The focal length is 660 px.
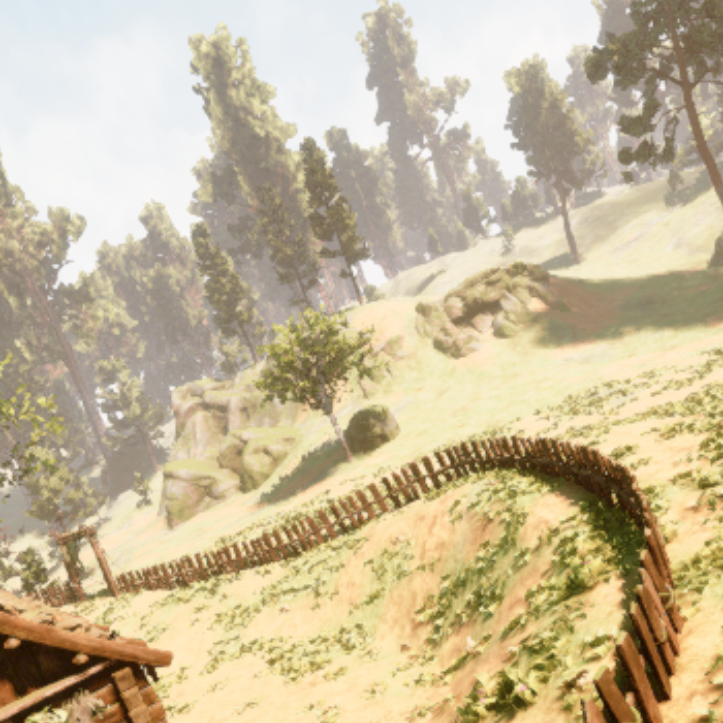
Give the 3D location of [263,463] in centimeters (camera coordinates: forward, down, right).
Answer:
(5406, 868, -792)

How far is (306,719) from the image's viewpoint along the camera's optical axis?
14699mm

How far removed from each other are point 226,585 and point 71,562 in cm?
1275

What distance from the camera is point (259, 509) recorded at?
1707 inches

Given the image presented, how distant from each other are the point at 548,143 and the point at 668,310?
132 feet

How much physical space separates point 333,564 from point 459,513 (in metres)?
6.39

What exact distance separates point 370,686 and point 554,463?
285 inches

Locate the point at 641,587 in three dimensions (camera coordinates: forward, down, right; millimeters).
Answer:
(7814, 2856, 3526)

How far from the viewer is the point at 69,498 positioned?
6829cm

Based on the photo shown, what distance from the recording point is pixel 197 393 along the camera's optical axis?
7412 cm

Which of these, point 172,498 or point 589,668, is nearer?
point 589,668

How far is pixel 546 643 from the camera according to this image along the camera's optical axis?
34.6ft

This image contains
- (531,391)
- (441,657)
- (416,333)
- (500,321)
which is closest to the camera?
(441,657)

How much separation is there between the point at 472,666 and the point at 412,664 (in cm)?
321

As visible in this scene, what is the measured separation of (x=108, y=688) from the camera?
11.9 m

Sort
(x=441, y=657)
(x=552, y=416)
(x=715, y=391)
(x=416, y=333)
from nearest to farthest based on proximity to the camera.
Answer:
(x=441, y=657)
(x=715, y=391)
(x=552, y=416)
(x=416, y=333)

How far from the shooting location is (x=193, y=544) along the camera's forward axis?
4094cm

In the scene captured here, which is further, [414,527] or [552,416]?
[552,416]

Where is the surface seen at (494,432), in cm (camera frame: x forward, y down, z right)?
(3743, 427, 774)

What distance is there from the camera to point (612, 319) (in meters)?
52.6

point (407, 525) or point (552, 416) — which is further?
point (552, 416)

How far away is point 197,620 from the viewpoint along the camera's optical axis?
25.3 meters

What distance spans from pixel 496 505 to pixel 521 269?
44.0 meters
